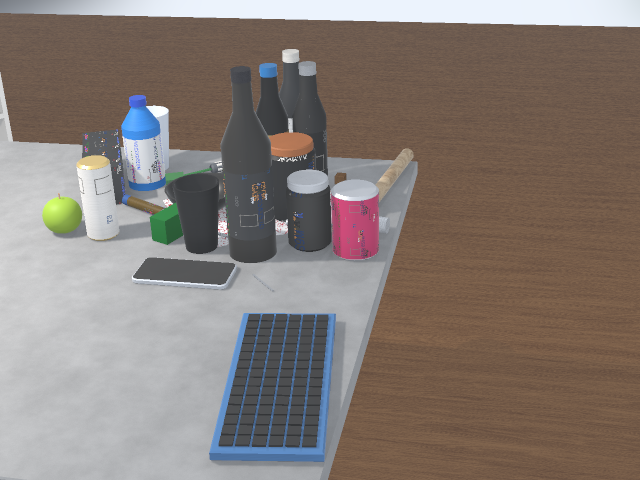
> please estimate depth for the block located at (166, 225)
Maybe 1.57 m.
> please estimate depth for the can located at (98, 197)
Maybe 1.57 m.
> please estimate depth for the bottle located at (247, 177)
Maybe 1.45 m.
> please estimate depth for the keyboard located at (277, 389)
Maybe 1.19 m.
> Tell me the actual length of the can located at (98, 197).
Estimated 0.14 m.
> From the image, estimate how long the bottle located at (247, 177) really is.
Maybe 0.31 m.
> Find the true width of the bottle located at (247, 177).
Approximately 0.07 m.
